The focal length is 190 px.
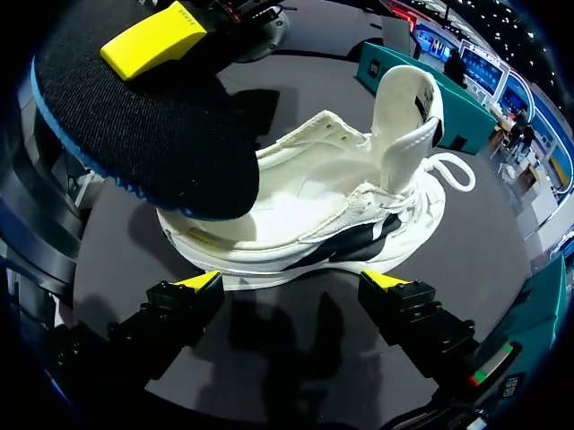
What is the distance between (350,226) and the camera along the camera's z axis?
9.9cm

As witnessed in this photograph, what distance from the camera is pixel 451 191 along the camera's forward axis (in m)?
0.251

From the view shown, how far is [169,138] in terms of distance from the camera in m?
0.050

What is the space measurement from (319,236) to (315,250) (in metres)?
0.019

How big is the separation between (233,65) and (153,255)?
67.0 centimetres

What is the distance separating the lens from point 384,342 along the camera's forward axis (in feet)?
0.444

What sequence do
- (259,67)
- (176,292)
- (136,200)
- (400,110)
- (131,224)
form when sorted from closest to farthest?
(176,292)
(400,110)
(131,224)
(136,200)
(259,67)

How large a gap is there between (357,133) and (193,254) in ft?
0.445

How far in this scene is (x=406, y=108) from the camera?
0.293 feet

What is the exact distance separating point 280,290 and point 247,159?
0.421 feet

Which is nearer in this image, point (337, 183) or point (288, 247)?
point (288, 247)

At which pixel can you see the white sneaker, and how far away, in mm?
(332,225), 93 mm

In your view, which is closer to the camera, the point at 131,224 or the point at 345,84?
the point at 131,224

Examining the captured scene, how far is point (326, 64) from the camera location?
56.9cm

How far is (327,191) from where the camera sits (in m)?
0.177

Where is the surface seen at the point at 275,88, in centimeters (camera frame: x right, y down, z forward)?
(-3.8, -28.6, 39.8)

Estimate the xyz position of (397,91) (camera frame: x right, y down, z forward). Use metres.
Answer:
(0.063, -0.068, 0.085)

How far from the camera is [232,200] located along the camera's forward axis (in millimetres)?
74
